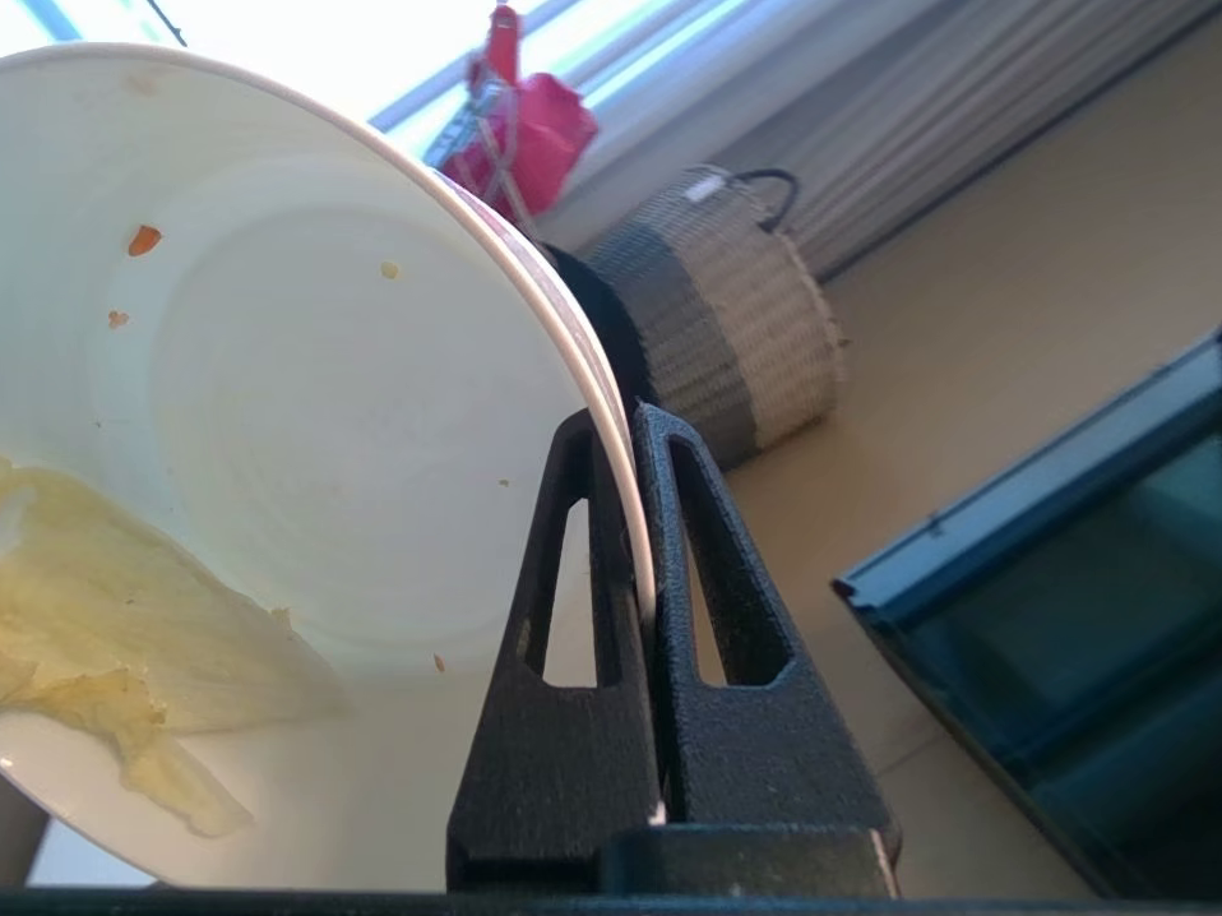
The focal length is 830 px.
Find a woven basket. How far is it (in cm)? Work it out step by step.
Position in the image: (695, 260)
Edges: (671, 184), (796, 429)
Size in the image = sqrt((796 - 671)**2 + (429 - 184)**2) = 275 px
Physical size ~ 39.0 cm
Depth = focal length * physical size / size in the image = 830 * 39.0 / 275 = 117.7 cm
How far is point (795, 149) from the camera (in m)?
1.402
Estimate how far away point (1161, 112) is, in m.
1.341
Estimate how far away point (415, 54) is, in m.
1.616
